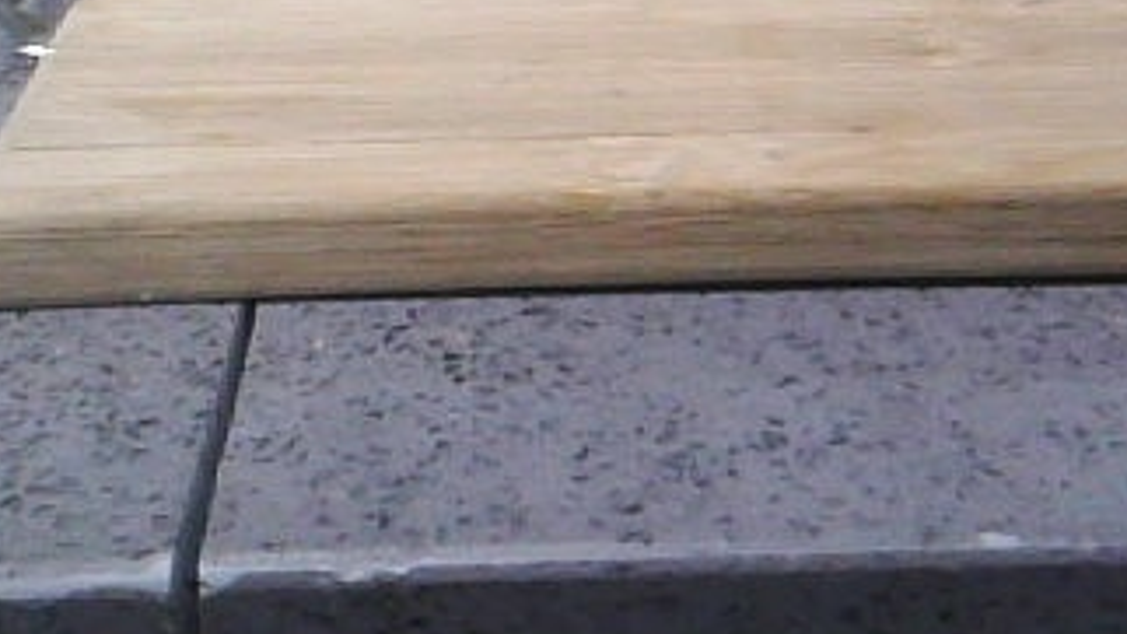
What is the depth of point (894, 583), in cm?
21.0
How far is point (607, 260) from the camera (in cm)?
25.7
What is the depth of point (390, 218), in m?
0.252
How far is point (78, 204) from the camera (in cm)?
25.0
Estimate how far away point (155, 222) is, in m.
0.250
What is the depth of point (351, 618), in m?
0.208
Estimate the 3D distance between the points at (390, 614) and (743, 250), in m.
0.078
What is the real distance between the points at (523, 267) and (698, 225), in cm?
2.7
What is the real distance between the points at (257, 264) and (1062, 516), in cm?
11.8
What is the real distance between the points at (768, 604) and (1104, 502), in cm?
4.4
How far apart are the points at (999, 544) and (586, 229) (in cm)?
7.6
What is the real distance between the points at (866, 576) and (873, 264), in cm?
5.9
